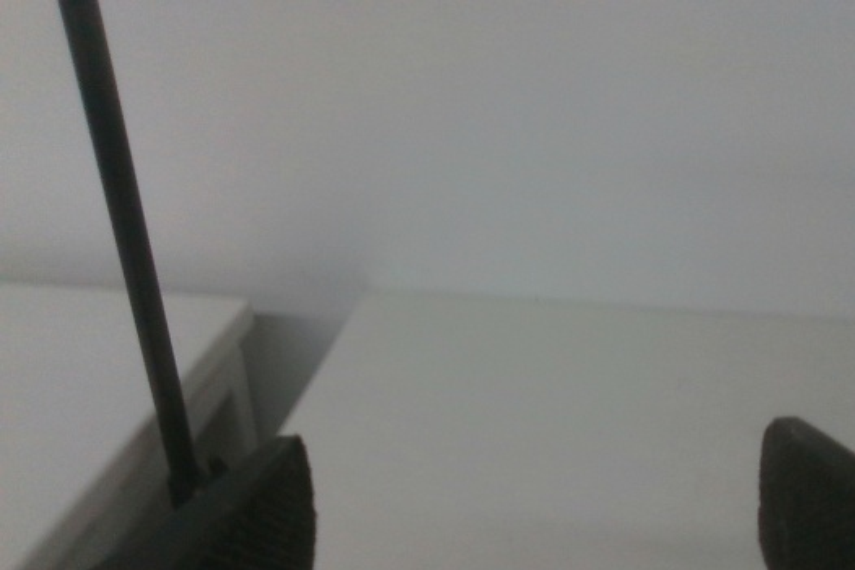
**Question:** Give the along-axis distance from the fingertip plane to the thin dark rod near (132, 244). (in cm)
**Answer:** 33.1 centimetres

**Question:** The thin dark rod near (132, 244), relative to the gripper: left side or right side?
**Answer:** left

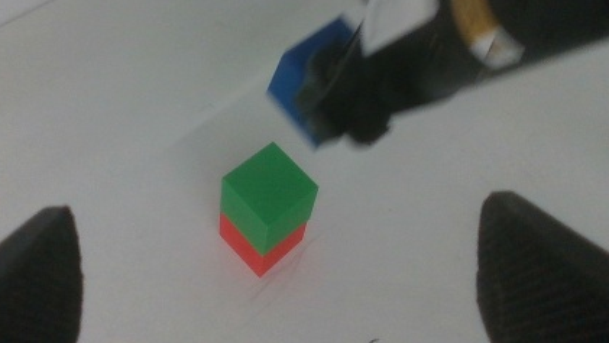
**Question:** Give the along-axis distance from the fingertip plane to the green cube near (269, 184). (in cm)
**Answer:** 31.6 centimetres

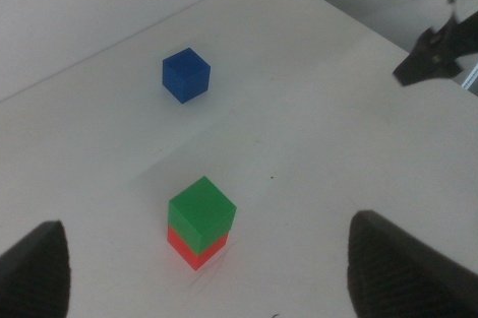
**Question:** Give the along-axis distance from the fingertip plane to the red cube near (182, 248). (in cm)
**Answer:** 34.6 centimetres

